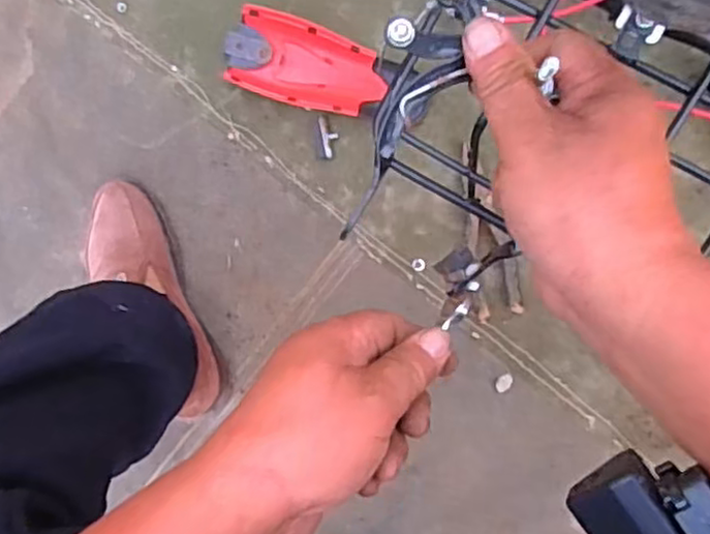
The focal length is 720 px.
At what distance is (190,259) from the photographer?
0.745 metres

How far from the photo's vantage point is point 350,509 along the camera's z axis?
720 mm

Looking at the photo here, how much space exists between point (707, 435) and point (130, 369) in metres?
0.448

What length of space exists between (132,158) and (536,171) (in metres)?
0.574

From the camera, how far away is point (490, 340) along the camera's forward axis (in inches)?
27.39

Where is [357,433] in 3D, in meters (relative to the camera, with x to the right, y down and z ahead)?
(0.000, 0.068, 0.294)

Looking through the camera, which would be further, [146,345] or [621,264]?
[146,345]

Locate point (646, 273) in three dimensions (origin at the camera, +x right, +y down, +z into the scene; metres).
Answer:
(0.102, 0.002, 0.259)

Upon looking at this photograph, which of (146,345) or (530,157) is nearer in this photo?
(530,157)

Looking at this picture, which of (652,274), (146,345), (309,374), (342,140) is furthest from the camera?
(342,140)

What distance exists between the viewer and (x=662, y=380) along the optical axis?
0.260m

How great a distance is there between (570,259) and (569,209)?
0.018m

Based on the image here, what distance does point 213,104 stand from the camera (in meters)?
0.739

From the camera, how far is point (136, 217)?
718 mm

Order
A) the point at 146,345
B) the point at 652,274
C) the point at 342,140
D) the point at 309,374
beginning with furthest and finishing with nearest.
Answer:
the point at 342,140, the point at 146,345, the point at 309,374, the point at 652,274

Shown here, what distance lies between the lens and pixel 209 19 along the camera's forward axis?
73.4 cm

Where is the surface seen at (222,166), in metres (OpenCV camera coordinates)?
(-0.139, -0.105, 0.742)

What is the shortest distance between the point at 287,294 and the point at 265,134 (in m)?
0.166

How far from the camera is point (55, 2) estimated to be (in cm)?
75.7

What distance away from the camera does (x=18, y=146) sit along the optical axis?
77.1 centimetres

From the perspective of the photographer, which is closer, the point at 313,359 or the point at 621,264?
the point at 621,264

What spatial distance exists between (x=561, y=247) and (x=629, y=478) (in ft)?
0.279

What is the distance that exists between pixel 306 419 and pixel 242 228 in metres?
0.471
